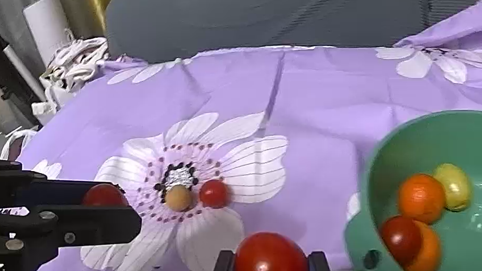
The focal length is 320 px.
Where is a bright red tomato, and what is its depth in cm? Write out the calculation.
Location: (272, 269)
Opposite edges: (235, 268), (308, 268)
Size in pixels = 308 - 235 = 73 px
Real size ≈ 2.6 cm
Depth = focal length · real size / size in pixels = 320 · 2.6 / 73 = 11.4 cm
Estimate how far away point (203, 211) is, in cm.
31.2
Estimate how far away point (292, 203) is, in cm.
28.1
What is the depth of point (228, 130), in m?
0.366
